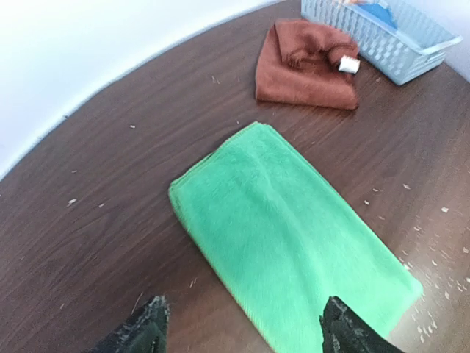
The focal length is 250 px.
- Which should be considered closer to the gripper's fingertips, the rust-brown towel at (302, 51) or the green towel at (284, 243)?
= green towel
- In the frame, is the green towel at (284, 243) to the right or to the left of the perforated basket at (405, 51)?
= left
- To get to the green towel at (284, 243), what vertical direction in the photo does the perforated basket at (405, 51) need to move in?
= down
